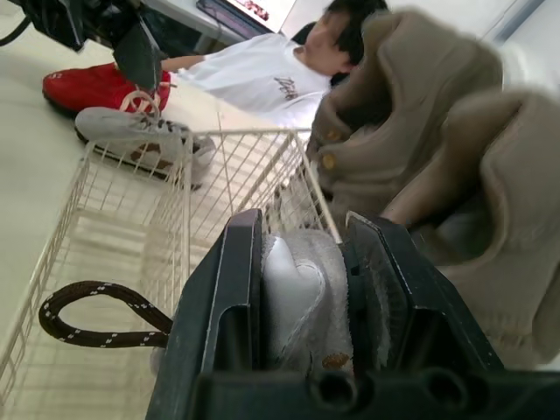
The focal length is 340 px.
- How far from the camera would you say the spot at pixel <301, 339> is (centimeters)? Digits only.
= 7.1
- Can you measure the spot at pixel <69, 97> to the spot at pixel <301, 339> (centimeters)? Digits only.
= 46.1
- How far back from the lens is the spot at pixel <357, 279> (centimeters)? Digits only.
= 8.0
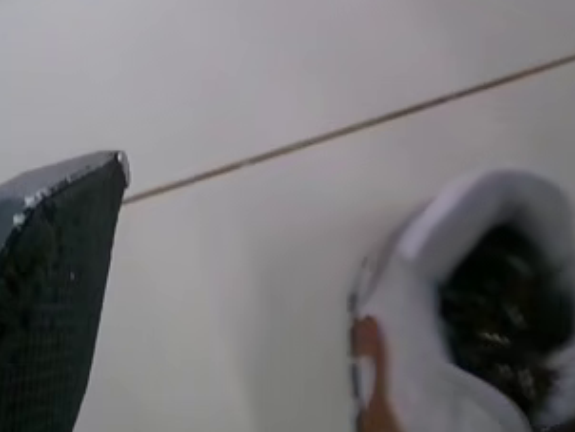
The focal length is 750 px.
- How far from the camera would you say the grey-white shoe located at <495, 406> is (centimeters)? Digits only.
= 17.9
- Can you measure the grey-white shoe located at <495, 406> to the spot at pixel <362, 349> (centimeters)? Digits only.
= 3.9
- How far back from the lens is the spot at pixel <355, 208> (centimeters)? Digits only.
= 22.4
